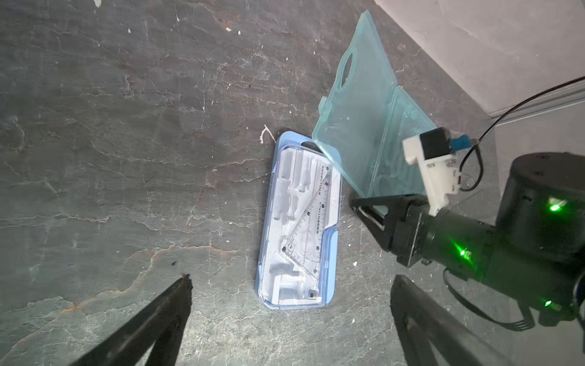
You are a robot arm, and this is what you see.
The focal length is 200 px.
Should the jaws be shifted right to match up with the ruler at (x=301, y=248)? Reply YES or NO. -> YES
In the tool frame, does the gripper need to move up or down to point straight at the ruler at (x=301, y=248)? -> down
